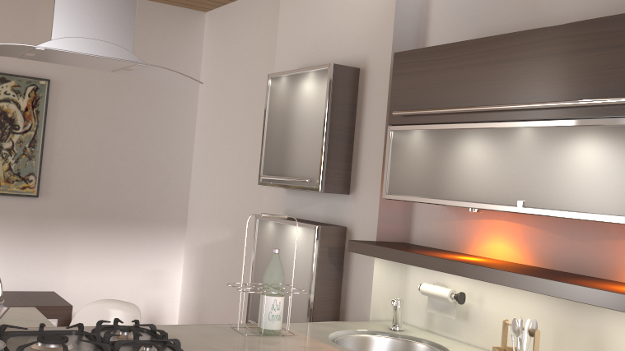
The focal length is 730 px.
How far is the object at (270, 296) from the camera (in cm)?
275.1
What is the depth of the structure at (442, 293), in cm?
295.7
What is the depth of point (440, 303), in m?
2.930
